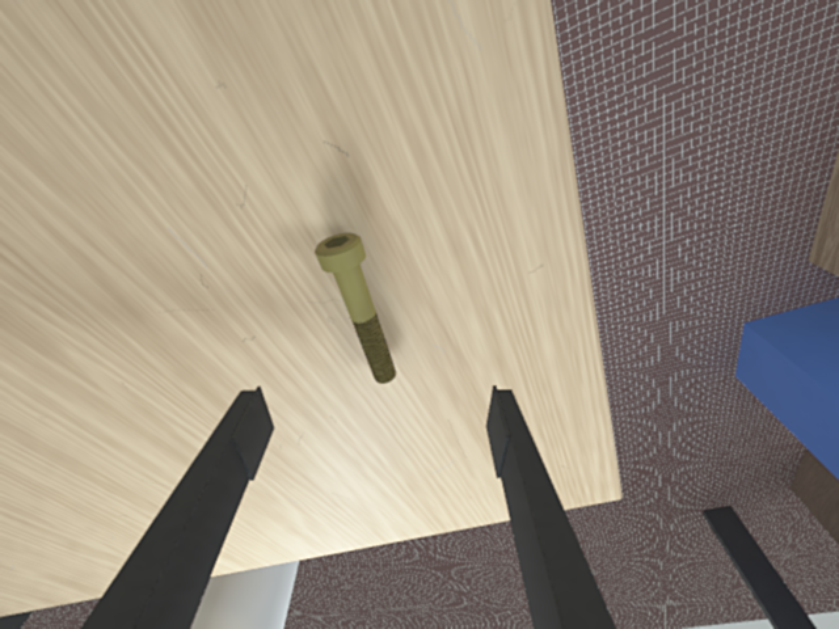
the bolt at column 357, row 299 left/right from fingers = left: 9 mm
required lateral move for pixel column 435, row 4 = right
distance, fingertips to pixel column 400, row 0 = 104 mm
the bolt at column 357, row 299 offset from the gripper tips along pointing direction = 33 mm
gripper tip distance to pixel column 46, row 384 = 170 mm
